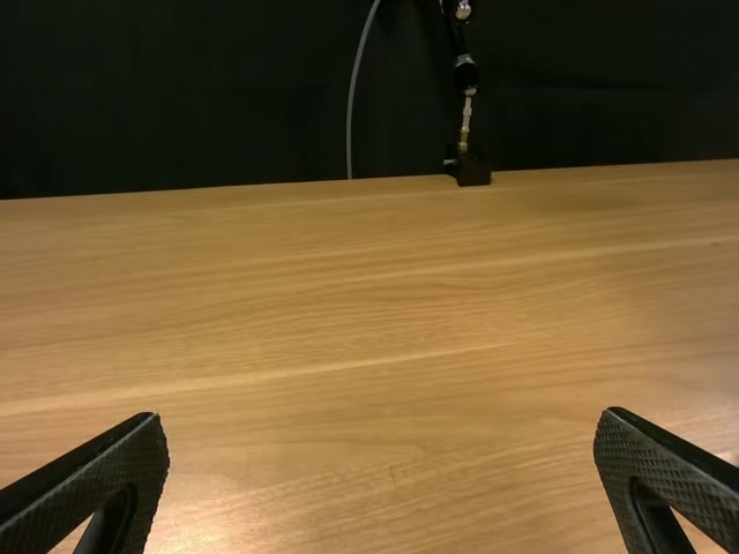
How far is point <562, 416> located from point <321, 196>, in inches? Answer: around 14.9 inches
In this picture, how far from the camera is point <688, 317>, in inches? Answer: around 14.5 inches
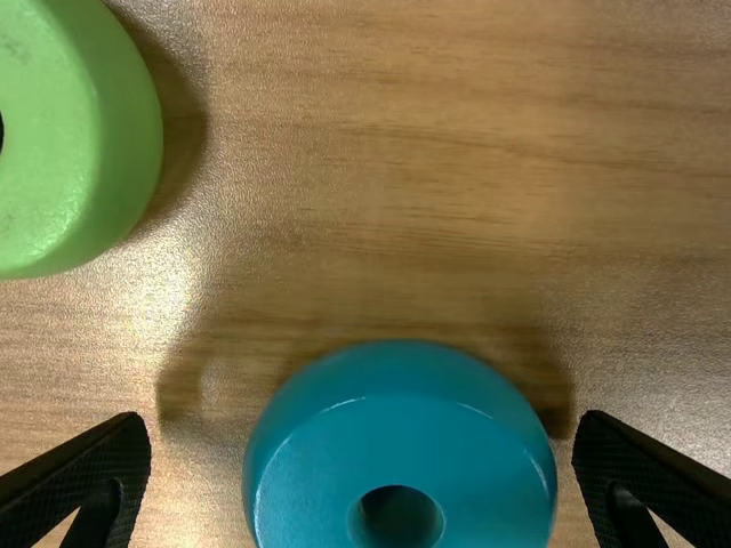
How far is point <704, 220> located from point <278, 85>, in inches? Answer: around 3.4 inches
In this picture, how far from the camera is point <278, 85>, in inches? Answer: around 3.2 inches
